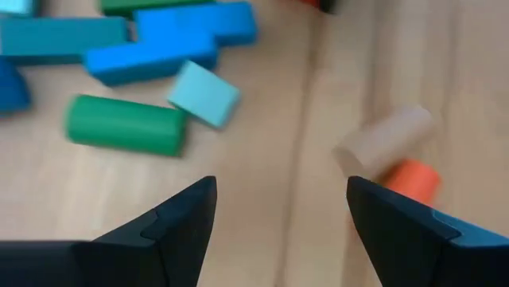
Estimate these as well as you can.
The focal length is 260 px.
> As seen in the frame, on which horizontal side of the green cylinder are the fingertips? Format: JSON
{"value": "right"}
> Would a 150 mm advance of the gripper leave its fingertips short of the spot where they're even with the light blue cube @ (202,94)? Format: JSON
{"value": false}
> Can you tell me if the light blue cube @ (202,94) is right or left of the green cylinder in this shot? Format: JSON
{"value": "right"}
> Down or up — which way should the gripper shift in the frame to retreat from the green cylinder? Format: JSON
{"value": "down"}
